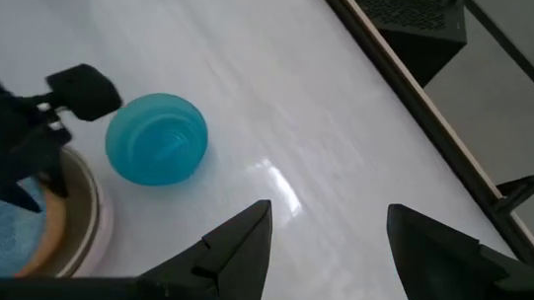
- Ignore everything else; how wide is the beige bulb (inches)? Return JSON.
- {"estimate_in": null}
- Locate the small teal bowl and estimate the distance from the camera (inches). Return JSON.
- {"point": [158, 137], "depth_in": 16.6}
